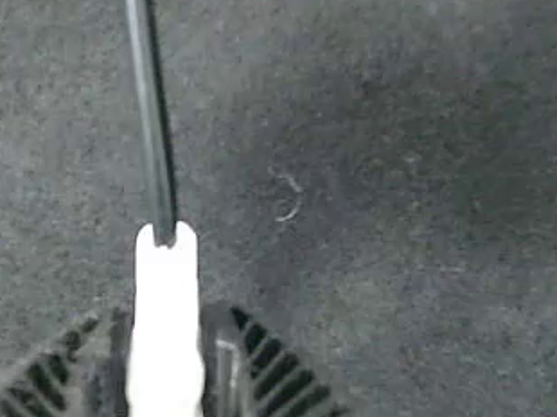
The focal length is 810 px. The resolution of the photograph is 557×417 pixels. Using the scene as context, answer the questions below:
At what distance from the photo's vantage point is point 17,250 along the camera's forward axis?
16.4 cm

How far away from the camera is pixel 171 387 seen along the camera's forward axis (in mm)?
119

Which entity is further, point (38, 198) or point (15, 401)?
point (38, 198)

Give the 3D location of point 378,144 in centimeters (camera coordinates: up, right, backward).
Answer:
(1.2, 1.8, -15.2)

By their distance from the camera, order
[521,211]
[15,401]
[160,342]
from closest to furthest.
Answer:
[15,401] → [160,342] → [521,211]

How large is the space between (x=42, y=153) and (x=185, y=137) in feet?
0.099

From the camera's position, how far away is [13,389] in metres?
0.102

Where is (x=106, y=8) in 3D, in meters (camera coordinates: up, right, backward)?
(0.039, -0.034, -0.158)

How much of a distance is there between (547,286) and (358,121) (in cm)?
4.5

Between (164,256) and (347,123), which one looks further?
(347,123)

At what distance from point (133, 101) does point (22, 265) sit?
0.041 m

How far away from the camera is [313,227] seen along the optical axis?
0.155 meters

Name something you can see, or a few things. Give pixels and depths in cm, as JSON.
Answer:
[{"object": "white two-prong plug", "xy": [162, 387], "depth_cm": 11.8}]

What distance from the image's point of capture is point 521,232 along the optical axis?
150mm

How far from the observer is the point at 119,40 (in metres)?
0.159

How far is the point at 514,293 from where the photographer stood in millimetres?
150

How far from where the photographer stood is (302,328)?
15.6 cm
